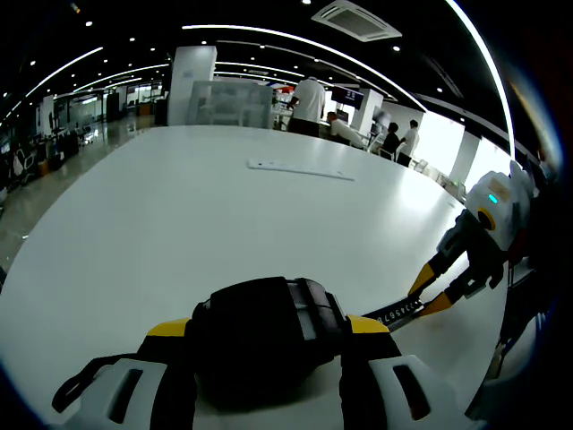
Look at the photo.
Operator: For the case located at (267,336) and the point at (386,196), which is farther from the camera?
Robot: The point at (386,196)
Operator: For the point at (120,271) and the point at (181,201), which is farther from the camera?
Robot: The point at (181,201)
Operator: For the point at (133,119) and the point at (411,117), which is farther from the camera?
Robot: The point at (411,117)
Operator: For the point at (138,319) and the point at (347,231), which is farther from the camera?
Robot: The point at (347,231)
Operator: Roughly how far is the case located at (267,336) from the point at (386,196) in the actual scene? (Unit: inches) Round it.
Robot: 20 inches
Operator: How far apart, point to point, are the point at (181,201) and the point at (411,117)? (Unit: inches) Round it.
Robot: 273 inches
